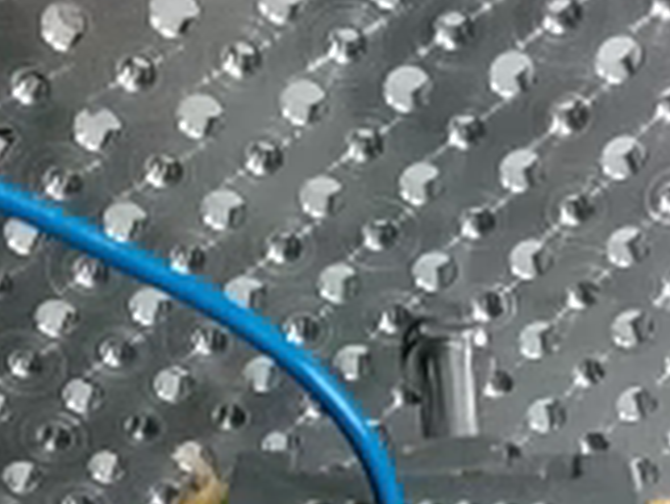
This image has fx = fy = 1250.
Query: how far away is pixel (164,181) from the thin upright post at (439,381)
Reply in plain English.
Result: From the thin upright post at (439,381) to pixel (164,181) it is 6.8 centimetres.
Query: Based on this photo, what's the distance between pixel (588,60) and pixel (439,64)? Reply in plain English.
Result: From pixel (588,60) to pixel (439,64) it is 2.8 centimetres.
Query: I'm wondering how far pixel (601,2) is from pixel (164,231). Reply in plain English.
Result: Taking depth into account, pixel (164,231) and pixel (601,2) are 9.6 centimetres apart.
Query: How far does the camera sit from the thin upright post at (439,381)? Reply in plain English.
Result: Along the camera's viewing axis, the thin upright post at (439,381) is 25.3 centimetres out.
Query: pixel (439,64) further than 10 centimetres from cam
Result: yep
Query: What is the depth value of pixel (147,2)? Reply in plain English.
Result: From where the picture was taken, pixel (147,2) is about 23.5 centimetres away.
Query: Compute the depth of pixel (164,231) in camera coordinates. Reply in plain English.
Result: Pixel (164,231) has a depth from the camera of 25.7 centimetres.
